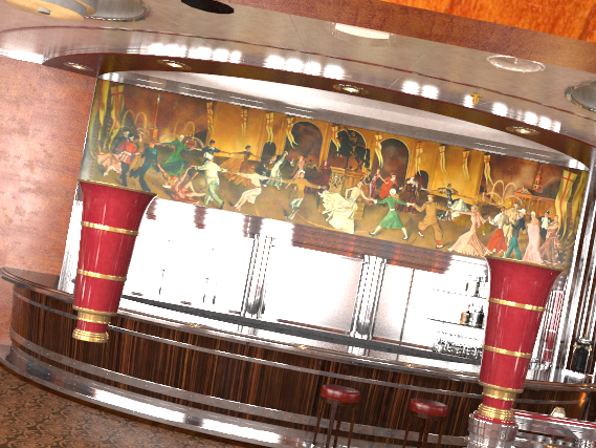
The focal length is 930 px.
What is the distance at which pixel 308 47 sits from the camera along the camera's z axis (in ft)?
26.3

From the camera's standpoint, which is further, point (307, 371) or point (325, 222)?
point (325, 222)

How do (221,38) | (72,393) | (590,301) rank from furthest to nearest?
(590,301)
(72,393)
(221,38)

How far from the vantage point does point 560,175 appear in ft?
38.1

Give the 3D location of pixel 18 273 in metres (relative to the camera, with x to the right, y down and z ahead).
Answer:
(-3.22, 0.57, 10.77)

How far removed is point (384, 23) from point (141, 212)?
2456 millimetres

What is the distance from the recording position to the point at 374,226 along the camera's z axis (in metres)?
11.6

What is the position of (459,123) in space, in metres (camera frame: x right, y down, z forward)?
(2.00, -1.24, 11.51)

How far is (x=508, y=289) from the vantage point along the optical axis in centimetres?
432

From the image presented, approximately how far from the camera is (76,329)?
4473 mm

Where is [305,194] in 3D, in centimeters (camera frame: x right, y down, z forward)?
(9, -36, 1168)

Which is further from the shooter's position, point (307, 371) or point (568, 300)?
point (568, 300)

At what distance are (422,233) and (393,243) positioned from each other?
40cm

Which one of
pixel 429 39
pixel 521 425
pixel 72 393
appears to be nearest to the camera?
pixel 429 39

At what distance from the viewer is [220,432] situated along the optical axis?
8.61 meters

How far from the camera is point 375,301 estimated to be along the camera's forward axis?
11660mm

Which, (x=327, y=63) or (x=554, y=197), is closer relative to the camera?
(x=327, y=63)

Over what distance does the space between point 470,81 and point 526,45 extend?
6.01 meters

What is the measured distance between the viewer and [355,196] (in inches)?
459

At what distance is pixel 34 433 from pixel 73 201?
4.52 metres

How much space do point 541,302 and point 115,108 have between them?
838cm

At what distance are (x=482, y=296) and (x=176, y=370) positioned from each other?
438 cm

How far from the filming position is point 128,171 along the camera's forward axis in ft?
38.5
